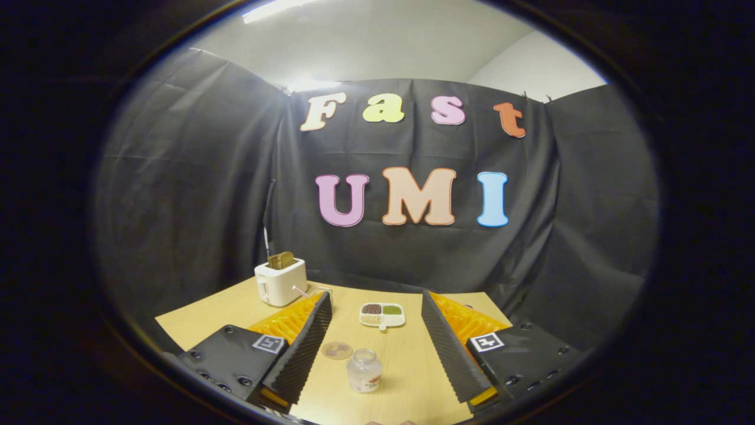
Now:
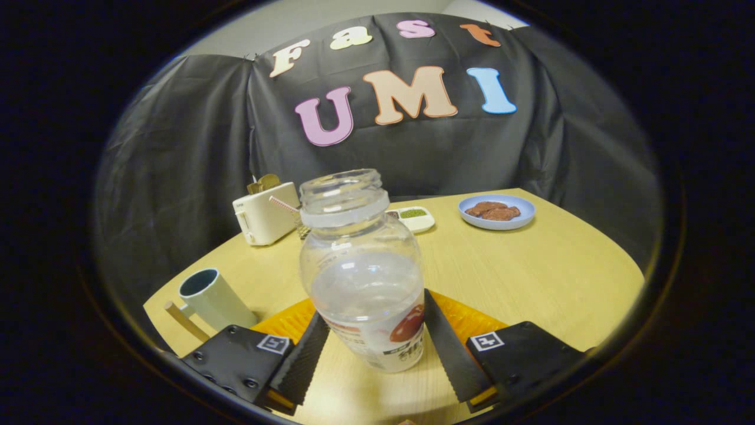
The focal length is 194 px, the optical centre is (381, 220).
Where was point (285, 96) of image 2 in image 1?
[310, 159]
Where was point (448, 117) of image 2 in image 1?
[444, 226]
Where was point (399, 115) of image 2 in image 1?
[403, 219]
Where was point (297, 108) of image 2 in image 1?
[317, 180]
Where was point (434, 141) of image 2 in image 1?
[426, 245]
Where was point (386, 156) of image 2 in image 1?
[384, 248]
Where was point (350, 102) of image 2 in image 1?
[365, 192]
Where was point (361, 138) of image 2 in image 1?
[366, 228]
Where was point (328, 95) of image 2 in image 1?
[347, 179]
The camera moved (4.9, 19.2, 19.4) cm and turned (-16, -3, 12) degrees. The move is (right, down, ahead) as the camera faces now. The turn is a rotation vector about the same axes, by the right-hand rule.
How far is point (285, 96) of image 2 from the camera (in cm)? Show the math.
In image 1: (310, 159)
Lens distortion: too large to triangulate
Estimated depth ≈ 74.0 cm
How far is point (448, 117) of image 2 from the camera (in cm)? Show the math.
In image 1: (444, 226)
Lens distortion: too large to triangulate
Estimated depth ≈ 63.2 cm
